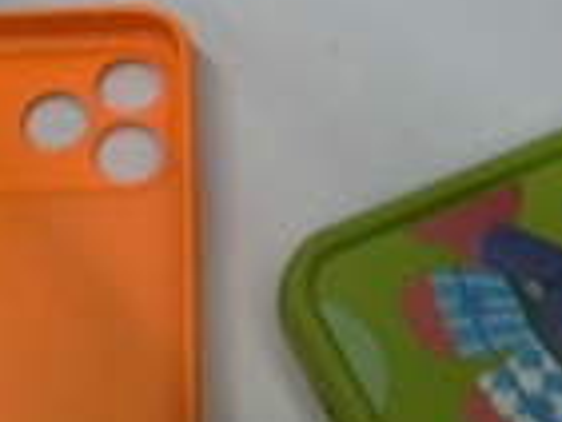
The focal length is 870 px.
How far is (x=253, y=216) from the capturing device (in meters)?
0.200

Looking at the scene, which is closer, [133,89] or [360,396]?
[360,396]

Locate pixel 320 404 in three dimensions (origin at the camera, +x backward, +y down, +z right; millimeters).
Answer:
(-181, 39, 7)

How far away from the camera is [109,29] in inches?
8.51

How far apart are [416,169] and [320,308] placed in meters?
0.046

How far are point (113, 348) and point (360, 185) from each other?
68mm

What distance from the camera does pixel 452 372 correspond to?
0.176 metres

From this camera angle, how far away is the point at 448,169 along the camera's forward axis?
208 mm

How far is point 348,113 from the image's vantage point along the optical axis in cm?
21.3

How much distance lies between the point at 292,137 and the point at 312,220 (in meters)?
0.022

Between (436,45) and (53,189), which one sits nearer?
(53,189)

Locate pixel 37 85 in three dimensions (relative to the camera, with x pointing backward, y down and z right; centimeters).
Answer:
(-21.1, -3.2, -6.1)

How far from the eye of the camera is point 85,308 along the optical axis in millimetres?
185

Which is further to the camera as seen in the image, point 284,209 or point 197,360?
point 284,209

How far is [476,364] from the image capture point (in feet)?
0.580

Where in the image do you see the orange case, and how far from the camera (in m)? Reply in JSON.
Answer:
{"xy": [13, 352], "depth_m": 0.180}

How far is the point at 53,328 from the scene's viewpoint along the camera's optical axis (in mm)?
183
